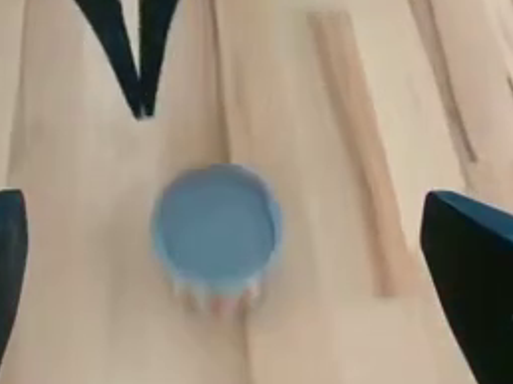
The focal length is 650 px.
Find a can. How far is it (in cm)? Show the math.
Location: (217, 225)
Edges: (216, 164), (216, 301)
Size in pixels = 301 - 164 = 137 px
Real size ~ 6.9 cm
Distance from the camera = focal length * real size / size in pixels = 650 * 6.9 / 137 = 32.7 cm
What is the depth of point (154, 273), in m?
0.364
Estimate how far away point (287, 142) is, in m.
0.403
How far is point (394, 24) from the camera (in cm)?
44.7
